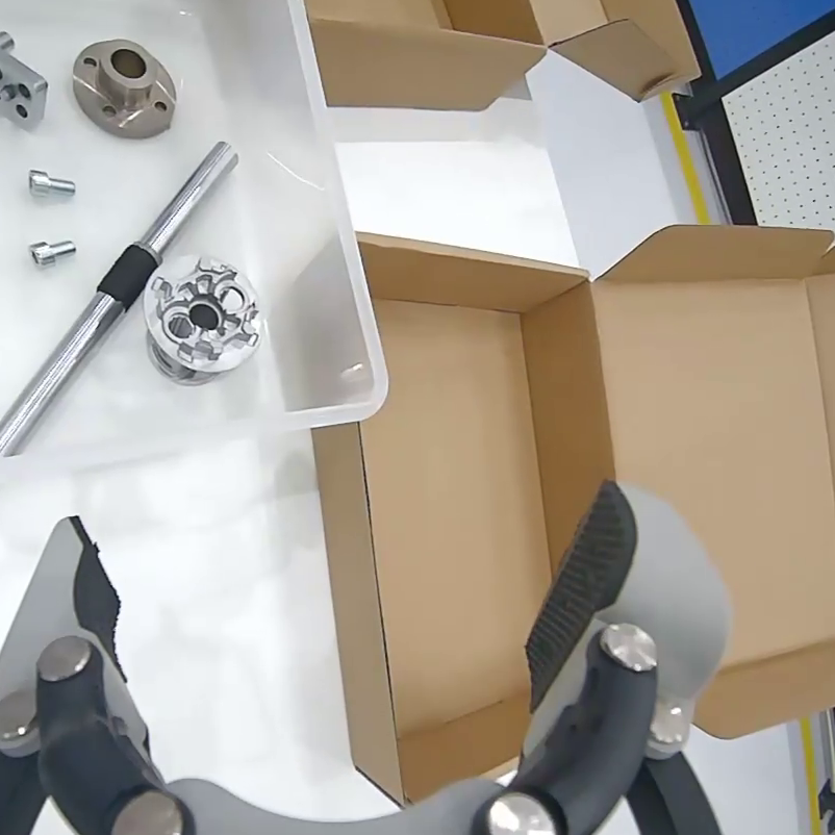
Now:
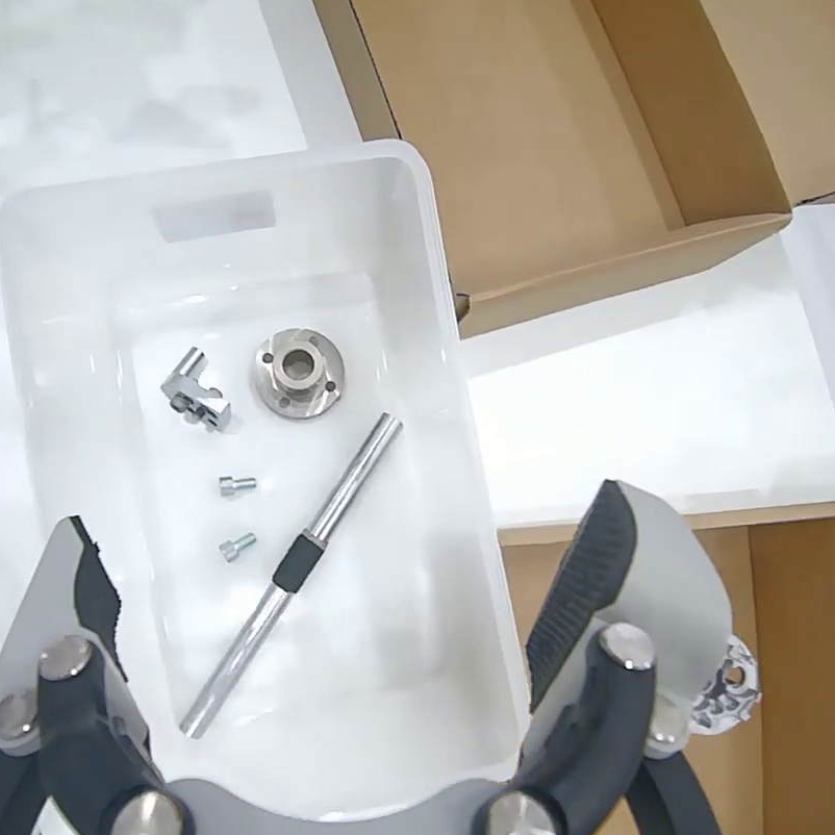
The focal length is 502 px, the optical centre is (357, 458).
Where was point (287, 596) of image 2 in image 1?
[116, 308]
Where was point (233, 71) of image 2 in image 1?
out of view
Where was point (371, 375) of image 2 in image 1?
[202, 112]
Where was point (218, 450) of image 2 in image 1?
[27, 150]
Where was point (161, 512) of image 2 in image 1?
out of view
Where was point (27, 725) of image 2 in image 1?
on the gripper
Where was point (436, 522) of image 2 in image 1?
[271, 254]
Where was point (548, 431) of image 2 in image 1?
[367, 201]
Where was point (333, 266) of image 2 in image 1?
out of view
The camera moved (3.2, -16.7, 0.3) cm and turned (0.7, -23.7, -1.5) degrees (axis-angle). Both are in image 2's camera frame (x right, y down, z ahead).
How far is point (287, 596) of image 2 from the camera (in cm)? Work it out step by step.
Same point in image 1: (116, 308)
Lens distortion: small
Corrected for the turn = (116, 308) rotated by (-0.7, 23.7, 1.5) degrees = (344, 326)
Parallax in y = 326 - 596 = -270 px
Pixels from centre = 326 - 458 = -132 px
Depth = (focal length * move down - pixels from centre * move ahead) / parallax = (502 * (-16.7) - (-132) * 0.3) / (-270) = (-8383.4 - (-39.6)) / (-270) = -8343.8 / (-270) = 30.9 cm
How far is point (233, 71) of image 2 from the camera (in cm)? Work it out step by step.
Same point in image 1: out of view, so can't triangulate
Depth by eye ≈ 33.0 cm
